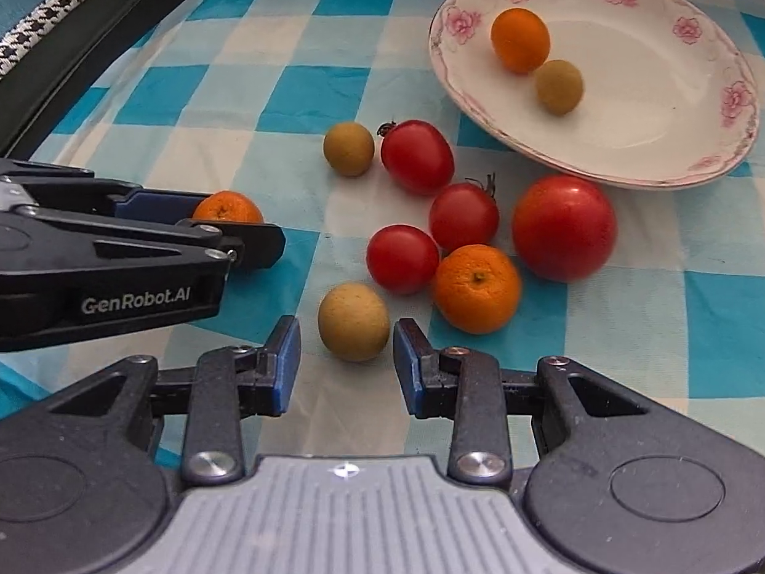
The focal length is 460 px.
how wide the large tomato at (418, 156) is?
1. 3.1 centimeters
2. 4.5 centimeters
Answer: 1. 3.1 centimeters
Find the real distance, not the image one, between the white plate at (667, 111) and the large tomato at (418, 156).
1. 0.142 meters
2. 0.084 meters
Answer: 1. 0.142 meters
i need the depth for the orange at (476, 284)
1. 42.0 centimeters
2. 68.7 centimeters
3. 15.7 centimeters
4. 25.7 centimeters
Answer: 3. 15.7 centimeters
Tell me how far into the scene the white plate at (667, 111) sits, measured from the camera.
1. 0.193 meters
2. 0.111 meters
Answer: 1. 0.193 meters
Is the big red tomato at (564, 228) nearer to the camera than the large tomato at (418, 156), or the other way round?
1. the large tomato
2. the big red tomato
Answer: 2. the big red tomato
